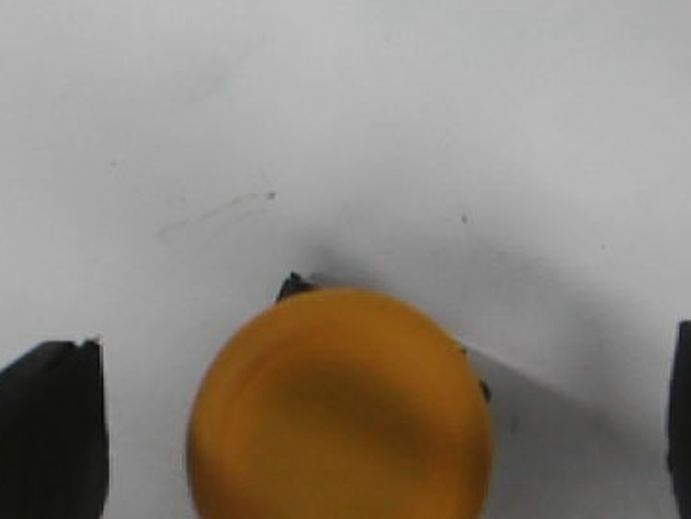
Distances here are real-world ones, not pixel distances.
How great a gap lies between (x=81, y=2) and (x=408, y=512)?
131mm

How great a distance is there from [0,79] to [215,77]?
0.044 metres

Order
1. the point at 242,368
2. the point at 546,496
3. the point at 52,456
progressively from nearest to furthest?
the point at 52,456 < the point at 242,368 < the point at 546,496

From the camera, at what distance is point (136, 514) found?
0.194m

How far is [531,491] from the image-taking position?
19.2cm

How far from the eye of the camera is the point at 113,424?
0.195 m

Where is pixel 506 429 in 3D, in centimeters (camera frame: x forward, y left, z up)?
(19.3, -3.3, -3.4)

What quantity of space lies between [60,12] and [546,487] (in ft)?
0.458

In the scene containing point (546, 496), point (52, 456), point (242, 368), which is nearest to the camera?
point (52, 456)

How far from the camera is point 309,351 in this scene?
120 millimetres

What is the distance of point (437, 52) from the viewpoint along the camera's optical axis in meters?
0.195

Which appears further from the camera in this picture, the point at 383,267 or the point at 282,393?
the point at 383,267

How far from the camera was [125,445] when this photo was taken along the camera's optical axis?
194 mm

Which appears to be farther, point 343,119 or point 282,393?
point 343,119

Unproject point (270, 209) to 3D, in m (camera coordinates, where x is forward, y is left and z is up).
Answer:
(0.195, 0.015, 0.010)

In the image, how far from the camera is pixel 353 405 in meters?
0.119

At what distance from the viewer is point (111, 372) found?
0.195 meters

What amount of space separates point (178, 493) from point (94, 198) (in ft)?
0.203

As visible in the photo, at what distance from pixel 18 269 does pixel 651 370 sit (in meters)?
0.131

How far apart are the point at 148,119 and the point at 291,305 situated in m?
0.088

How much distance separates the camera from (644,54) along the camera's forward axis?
0.635 ft

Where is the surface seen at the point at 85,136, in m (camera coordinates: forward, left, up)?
(0.196, 0.054, 0.025)

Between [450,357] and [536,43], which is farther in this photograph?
[536,43]
